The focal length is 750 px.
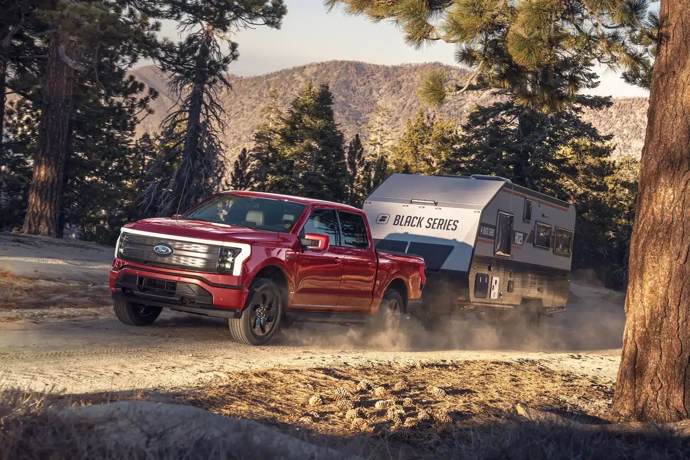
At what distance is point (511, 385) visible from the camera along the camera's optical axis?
8.57m

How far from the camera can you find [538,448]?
16.4 ft

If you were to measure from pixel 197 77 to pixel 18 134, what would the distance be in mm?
13597

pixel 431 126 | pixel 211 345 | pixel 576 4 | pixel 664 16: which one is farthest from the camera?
pixel 431 126

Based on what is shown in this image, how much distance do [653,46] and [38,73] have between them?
76.6ft

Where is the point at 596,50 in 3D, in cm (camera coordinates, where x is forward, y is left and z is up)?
(1138, -383, 273)

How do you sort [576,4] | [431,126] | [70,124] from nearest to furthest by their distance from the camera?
[576,4] < [70,124] < [431,126]

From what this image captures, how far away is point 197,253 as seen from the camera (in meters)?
8.99

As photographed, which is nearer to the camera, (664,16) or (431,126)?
(664,16)

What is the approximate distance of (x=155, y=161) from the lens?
32250 millimetres

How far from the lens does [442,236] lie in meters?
15.5

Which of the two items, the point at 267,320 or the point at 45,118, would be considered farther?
the point at 45,118

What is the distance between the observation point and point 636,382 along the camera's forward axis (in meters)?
7.19

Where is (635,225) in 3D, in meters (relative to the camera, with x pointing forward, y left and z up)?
(7.47, -2.90, 0.05)

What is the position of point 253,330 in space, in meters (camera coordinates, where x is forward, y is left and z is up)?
(9.52, 1.16, -1.28)

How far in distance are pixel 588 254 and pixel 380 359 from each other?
4114 cm

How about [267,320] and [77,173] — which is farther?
[77,173]

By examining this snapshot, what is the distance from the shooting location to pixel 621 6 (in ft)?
32.4

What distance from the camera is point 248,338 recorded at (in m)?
9.43

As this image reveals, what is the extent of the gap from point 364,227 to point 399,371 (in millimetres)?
3287

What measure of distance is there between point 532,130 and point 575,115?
3796 mm

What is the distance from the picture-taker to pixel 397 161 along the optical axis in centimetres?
6150

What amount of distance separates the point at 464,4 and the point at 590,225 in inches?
1419
